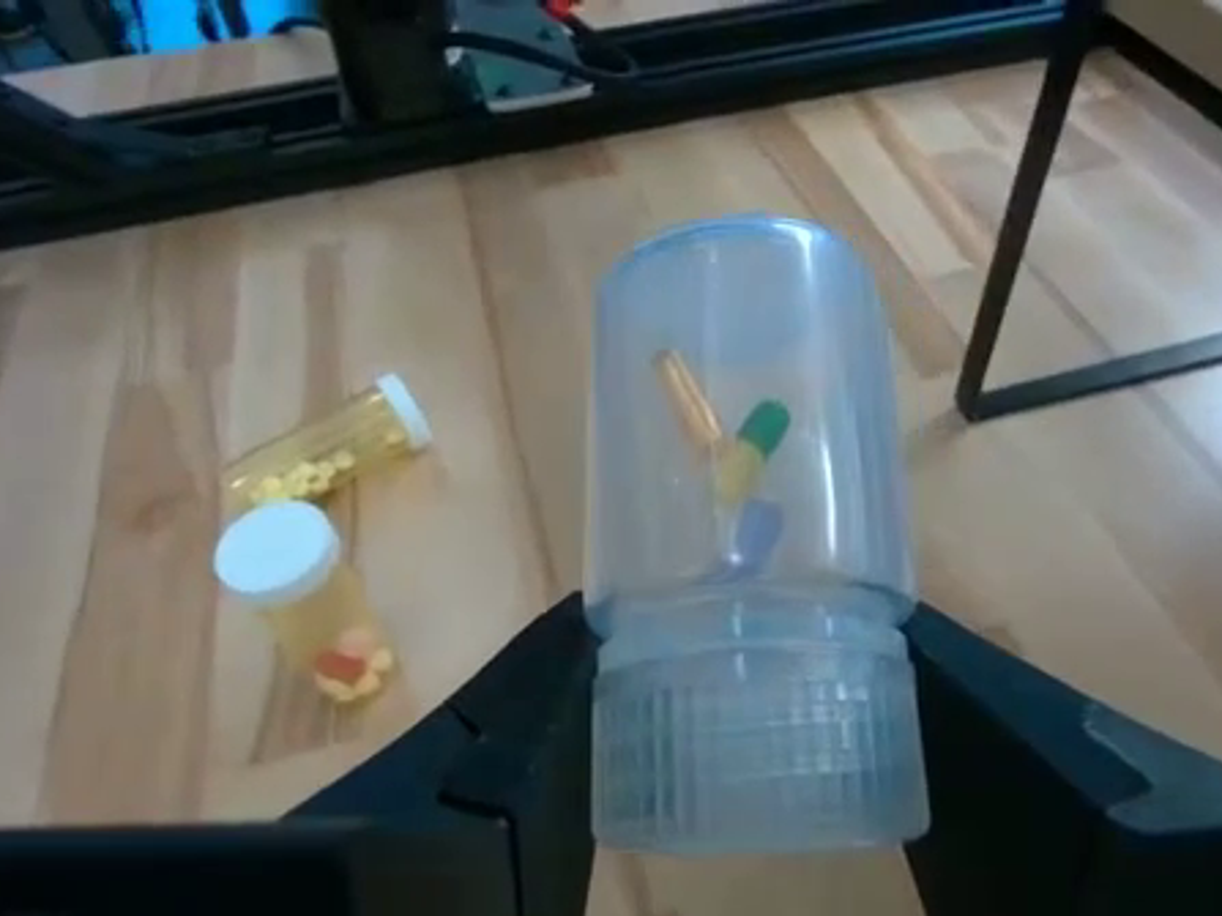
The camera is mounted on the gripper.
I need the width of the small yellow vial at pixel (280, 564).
About 2.3 centimeters across.
